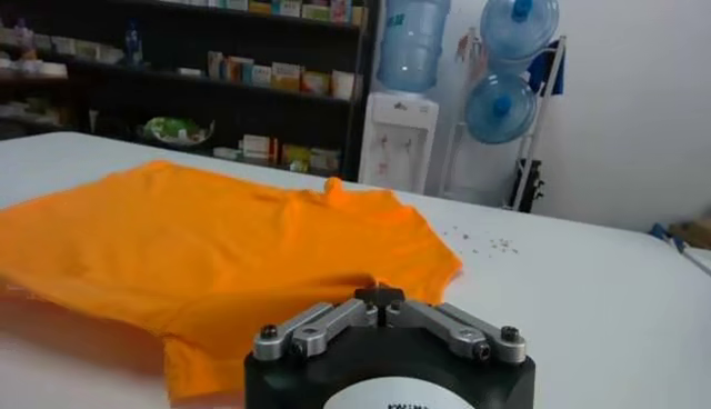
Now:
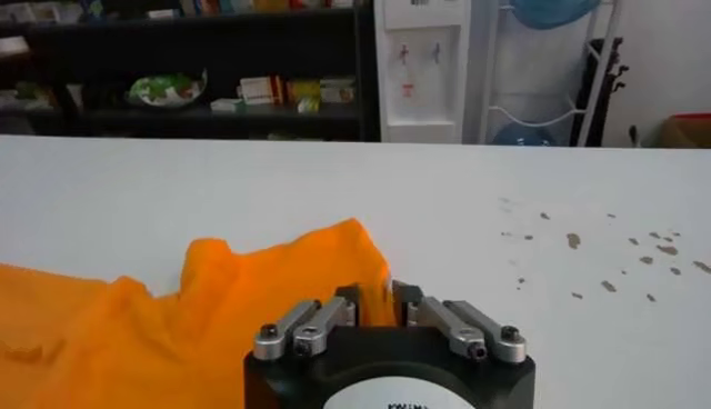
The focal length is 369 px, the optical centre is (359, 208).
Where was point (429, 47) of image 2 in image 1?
[403, 140]
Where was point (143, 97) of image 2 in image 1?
[155, 132]
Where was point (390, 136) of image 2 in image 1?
hidden
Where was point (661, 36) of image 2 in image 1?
[568, 166]
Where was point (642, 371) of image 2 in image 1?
[482, 267]
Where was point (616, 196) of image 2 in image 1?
[493, 220]
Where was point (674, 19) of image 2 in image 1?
[576, 156]
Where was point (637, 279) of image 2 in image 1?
[491, 246]
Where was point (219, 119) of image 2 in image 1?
hidden
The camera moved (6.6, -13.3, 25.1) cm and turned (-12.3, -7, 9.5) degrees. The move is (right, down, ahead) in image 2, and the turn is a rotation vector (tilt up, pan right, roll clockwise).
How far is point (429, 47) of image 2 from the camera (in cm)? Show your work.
Same point in image 1: (403, 140)
Lens distortion: small
With the camera's turn undone = (403, 140) rotated by (12.3, 7, -9.5) degrees = (434, 40)
Disparity in y = 40 − 47 = -7 px, too small to triangulate
Estimated depth ≈ 117.3 cm
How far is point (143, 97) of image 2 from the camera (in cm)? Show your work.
Same point in image 1: (155, 132)
Lens distortion: small
With the camera's turn undone = (155, 132) rotated by (12.3, 7, -9.5) degrees = (185, 84)
Disparity in x = 185 − 143 = 42 px
Pixels from centre = 185 − 359 = -174 px
Depth = (focal length × move right − pixels from centre × move ahead) ÷ disparity = (369 × 6.6 − (-174) × 25.1) ÷ 42 = (2435.4 − (-4367.4)) ÷ 42 = 6802.8 ÷ 42 = 162.0 cm
